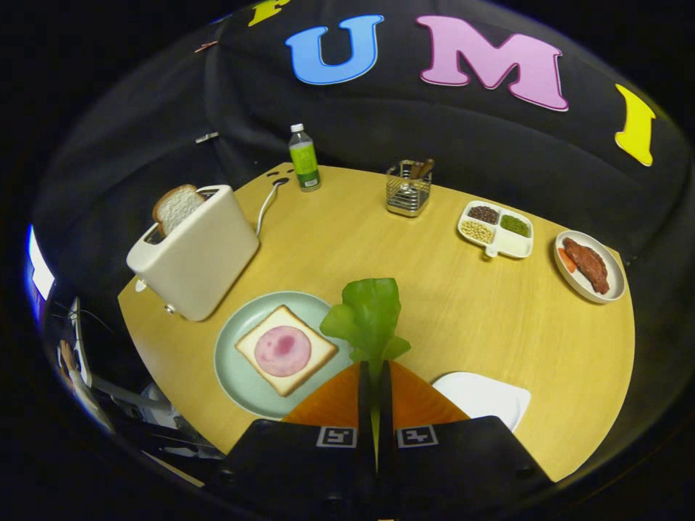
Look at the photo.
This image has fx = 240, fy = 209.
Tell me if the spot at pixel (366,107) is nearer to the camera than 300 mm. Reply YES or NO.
NO.
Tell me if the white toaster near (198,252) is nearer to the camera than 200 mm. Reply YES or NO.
NO.
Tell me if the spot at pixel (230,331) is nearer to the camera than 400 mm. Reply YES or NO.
YES.
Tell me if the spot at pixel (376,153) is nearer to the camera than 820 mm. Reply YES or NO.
YES.
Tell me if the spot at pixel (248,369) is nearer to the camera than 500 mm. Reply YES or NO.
YES.
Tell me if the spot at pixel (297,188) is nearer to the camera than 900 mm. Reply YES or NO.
YES.
